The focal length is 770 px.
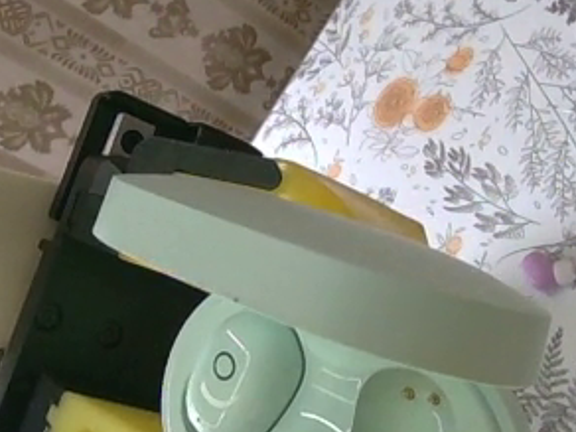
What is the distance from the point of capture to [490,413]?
0.327ft

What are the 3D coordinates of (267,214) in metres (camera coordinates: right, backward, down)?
(-0.003, -0.094, 0.000)

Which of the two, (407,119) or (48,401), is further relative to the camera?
(407,119)

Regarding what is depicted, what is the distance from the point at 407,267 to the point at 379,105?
48.4 cm

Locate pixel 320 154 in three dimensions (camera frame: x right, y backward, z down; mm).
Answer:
(24, -590, -47)

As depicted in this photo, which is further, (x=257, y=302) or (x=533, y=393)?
(x=533, y=393)

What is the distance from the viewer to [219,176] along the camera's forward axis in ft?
0.467

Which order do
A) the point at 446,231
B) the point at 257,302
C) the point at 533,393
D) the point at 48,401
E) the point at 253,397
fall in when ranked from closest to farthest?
the point at 257,302 → the point at 253,397 → the point at 48,401 → the point at 533,393 → the point at 446,231

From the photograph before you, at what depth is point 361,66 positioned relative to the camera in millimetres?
596

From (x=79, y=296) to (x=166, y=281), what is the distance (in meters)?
0.020

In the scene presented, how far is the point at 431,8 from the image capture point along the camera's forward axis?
560 millimetres

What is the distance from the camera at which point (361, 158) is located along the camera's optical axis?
0.550 m

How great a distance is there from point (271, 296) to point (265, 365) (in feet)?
0.105

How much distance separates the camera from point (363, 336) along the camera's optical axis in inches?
3.02

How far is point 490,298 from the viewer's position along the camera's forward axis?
83 millimetres

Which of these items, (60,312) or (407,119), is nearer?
(60,312)

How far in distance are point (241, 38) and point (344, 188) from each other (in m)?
0.615

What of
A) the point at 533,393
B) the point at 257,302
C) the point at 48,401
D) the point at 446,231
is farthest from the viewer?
the point at 446,231

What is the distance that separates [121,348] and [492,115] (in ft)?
1.150

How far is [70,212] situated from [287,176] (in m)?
0.060

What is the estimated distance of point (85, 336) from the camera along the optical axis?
16.9 centimetres

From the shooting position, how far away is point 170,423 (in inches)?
4.86

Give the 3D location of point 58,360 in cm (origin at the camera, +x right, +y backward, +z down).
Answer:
(-5.0, -16.7, 3.1)
